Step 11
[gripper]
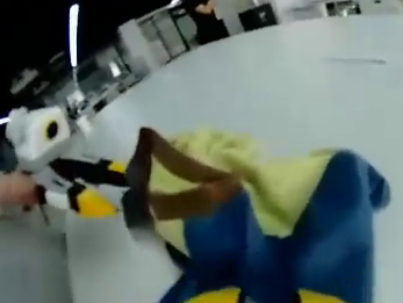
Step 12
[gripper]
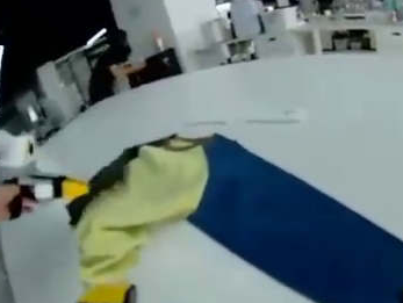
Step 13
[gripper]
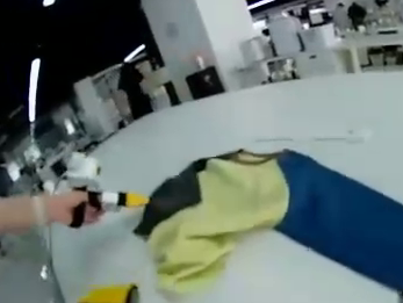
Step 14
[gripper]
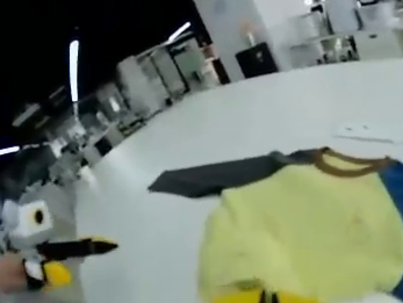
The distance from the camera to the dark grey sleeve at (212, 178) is 51.3 centimeters.
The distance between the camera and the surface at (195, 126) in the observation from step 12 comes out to 58.5 centimeters.
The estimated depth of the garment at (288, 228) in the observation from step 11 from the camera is 15.3 centimeters.
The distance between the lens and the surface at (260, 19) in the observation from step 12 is 217.4 centimeters.
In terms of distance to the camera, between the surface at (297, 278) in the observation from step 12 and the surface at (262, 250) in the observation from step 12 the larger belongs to the surface at (262, 250) in the observation from step 12.
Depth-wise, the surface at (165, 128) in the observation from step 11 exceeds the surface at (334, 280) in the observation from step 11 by 39.5 centimeters.
